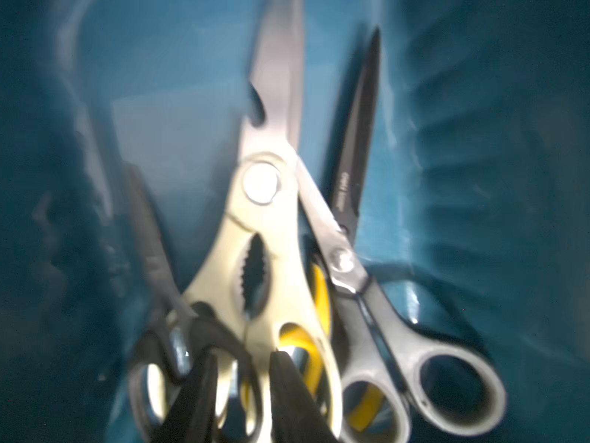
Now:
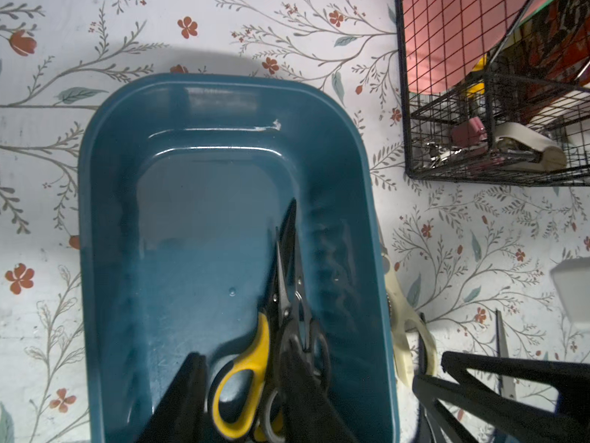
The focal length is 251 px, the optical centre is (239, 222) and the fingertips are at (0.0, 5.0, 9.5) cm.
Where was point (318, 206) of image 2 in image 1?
[425, 26]
